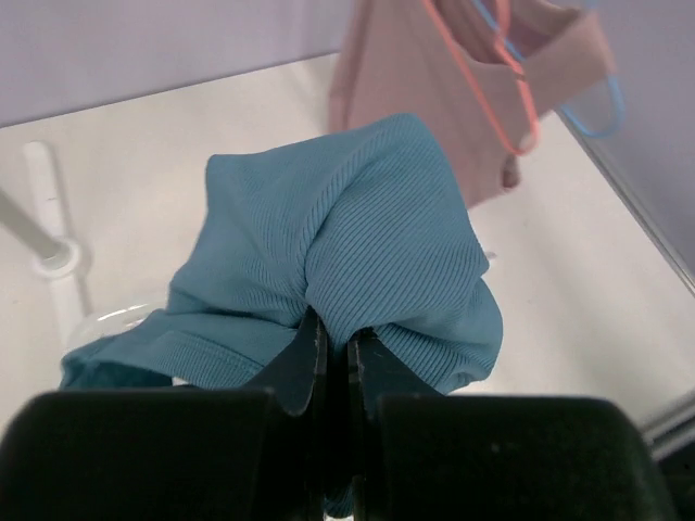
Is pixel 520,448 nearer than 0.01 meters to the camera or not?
No.
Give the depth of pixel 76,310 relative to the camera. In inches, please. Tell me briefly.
In camera coordinates, pixel 76,310 has a depth of 19.3 inches.
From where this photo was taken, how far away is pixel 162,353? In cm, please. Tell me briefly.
From where the picture was taken, pixel 162,353 is about 15.2 centimeters away.
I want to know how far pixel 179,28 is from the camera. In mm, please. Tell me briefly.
In this image, the depth of pixel 179,28 is roughly 578 millimeters.
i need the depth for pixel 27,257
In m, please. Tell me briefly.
The distance between the lens and pixel 27,257 is 0.529 meters.
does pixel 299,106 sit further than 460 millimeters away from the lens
Yes.
